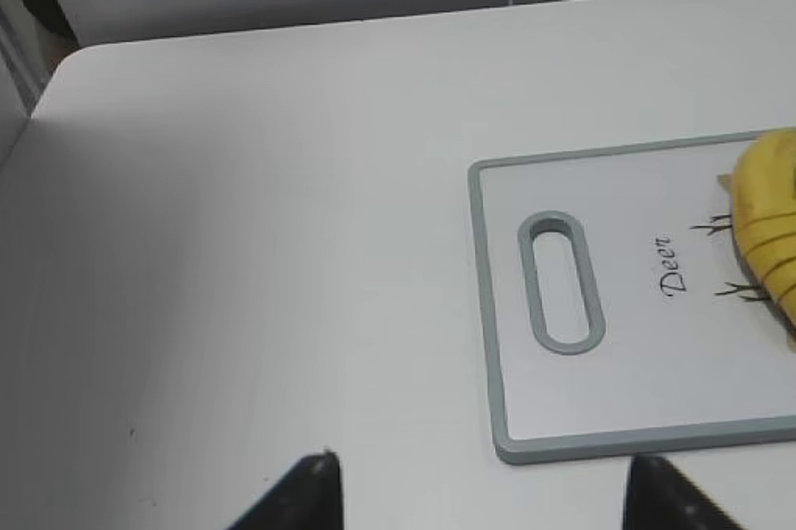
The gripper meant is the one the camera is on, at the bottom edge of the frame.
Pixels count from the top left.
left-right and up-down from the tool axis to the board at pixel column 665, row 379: 99 mm right, then 102 mm down.
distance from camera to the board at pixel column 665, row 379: 398 mm.
